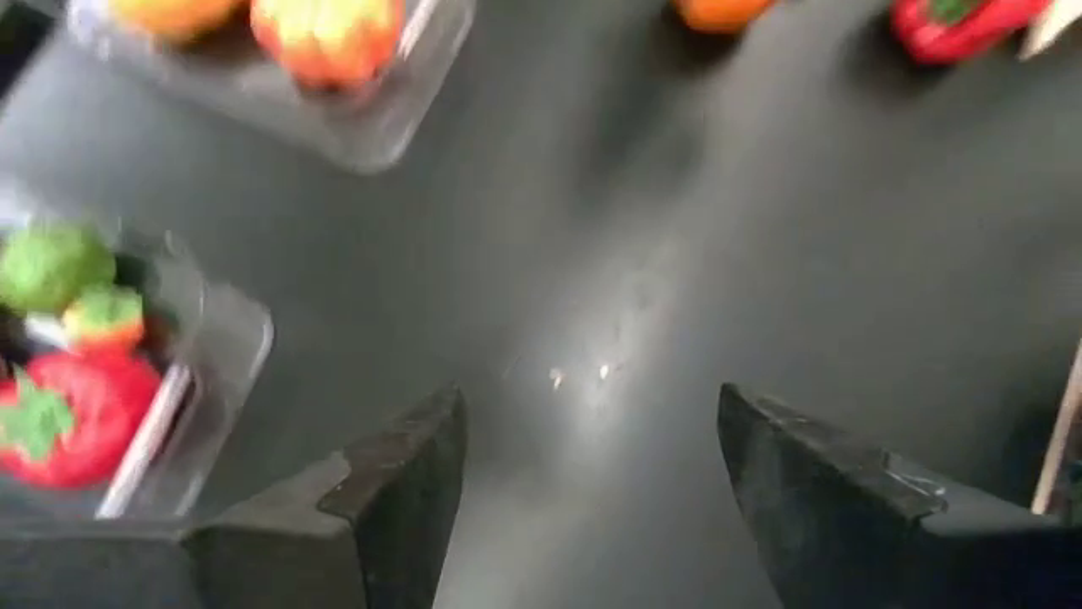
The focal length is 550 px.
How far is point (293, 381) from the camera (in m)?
0.326
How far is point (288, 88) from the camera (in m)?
0.349
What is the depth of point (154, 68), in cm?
34.3
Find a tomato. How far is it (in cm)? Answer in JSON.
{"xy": [76, 400], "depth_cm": 25.2}
